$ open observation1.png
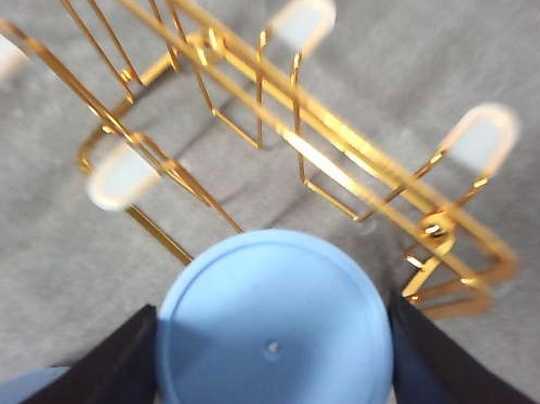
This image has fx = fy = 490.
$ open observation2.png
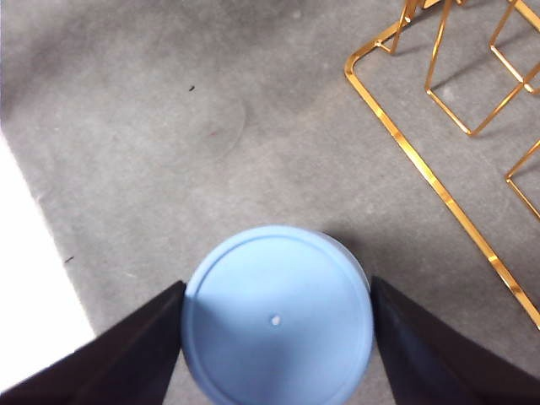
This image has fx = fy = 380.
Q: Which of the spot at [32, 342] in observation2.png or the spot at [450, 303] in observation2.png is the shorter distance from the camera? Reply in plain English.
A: That would be the spot at [450, 303] in observation2.png.
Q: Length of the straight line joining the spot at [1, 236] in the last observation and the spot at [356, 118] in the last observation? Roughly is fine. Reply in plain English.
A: Roughly 289 mm.
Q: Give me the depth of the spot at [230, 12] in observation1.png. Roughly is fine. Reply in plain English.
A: 354 mm.
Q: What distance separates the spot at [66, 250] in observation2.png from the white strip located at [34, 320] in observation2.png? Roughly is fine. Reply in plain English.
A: It's about 55 mm.
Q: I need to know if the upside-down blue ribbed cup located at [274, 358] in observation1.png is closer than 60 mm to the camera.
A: No
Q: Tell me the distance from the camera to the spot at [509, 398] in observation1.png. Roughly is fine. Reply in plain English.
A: Approximately 78 mm.
